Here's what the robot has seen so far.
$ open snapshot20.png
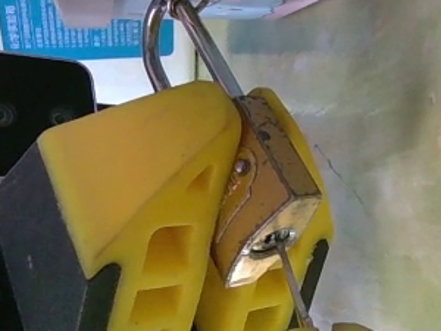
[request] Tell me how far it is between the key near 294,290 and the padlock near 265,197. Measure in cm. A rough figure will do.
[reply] 3 centimeters
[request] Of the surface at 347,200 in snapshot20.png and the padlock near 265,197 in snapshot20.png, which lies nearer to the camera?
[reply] The padlock near 265,197 in snapshot20.png
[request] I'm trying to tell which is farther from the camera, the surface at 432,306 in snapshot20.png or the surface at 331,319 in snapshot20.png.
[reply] The surface at 331,319 in snapshot20.png
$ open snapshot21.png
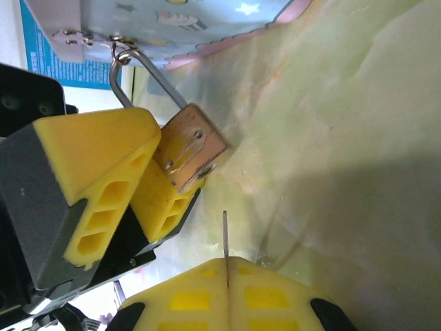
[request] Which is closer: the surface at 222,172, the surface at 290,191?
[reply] The surface at 290,191
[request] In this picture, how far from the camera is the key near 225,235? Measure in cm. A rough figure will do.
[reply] 12 centimeters
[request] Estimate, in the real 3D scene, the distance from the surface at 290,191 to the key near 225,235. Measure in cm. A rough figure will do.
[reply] 5 centimeters
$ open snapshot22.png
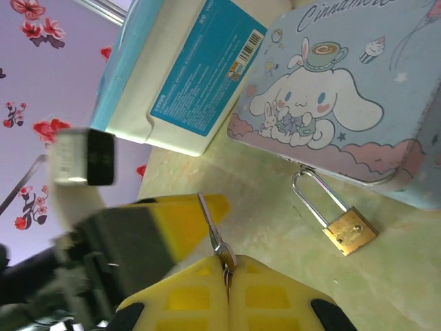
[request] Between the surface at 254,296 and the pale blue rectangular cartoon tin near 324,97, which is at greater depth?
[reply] The pale blue rectangular cartoon tin near 324,97
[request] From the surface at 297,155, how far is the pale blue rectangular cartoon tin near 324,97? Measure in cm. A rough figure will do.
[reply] 4 centimeters
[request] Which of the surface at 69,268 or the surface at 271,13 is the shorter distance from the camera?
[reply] The surface at 69,268
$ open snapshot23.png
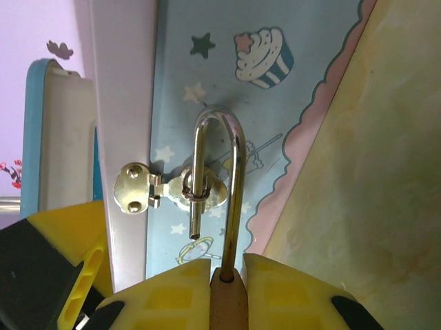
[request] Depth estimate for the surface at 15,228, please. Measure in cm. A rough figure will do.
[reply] 12 centimeters
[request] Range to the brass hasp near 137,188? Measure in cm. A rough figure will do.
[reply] 9 centimeters
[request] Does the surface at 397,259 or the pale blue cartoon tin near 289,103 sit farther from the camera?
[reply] The pale blue cartoon tin near 289,103
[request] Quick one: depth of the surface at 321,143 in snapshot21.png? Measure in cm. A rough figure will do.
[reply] 7 centimeters
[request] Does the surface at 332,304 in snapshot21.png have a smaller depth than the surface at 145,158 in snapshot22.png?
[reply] Yes
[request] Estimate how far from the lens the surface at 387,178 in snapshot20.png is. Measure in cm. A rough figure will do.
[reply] 14 centimeters
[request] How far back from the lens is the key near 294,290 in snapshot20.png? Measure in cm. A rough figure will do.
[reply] 12 centimeters
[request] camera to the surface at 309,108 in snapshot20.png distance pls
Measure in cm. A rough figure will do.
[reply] 19 centimeters
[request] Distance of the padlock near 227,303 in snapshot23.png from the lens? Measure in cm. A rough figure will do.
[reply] 7 centimeters
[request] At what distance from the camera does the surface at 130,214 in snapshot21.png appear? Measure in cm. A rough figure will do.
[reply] 14 centimeters
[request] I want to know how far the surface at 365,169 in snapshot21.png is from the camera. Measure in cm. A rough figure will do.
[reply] 6 centimeters
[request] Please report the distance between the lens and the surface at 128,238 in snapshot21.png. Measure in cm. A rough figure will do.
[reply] 14 centimeters
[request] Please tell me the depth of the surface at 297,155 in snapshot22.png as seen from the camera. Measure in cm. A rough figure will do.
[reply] 19 centimeters
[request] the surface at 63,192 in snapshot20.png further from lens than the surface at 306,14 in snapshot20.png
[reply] No
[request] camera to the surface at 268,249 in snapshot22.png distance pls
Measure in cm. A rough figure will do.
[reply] 28 centimeters
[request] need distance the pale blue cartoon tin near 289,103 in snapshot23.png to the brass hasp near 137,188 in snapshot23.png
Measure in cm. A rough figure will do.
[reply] 6 centimeters
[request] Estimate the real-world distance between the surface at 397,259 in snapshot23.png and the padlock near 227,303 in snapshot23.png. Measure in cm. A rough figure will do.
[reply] 5 centimeters
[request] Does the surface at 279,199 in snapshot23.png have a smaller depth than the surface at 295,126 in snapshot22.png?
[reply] Yes
